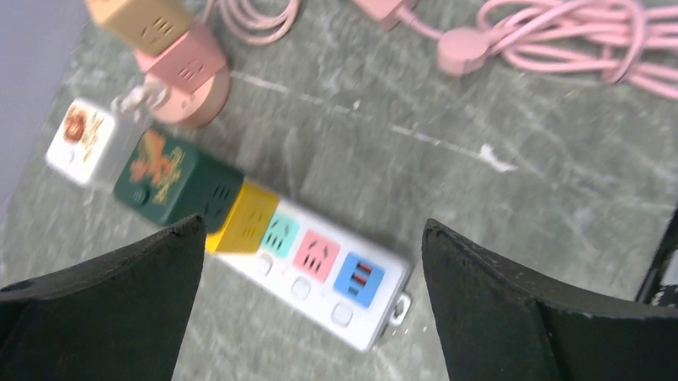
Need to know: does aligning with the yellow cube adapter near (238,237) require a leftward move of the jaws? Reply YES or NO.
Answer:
YES
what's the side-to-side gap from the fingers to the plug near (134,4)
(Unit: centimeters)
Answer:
14.7 cm to the left or so.
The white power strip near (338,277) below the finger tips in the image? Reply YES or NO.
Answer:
YES.
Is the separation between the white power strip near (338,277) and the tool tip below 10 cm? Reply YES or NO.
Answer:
NO
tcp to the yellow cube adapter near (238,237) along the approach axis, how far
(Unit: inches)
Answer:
2.8 in.
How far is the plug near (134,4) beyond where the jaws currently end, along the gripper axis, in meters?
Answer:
0.201 m more.
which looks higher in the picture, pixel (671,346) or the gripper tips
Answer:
In the picture, the gripper tips appear higher than pixel (671,346).
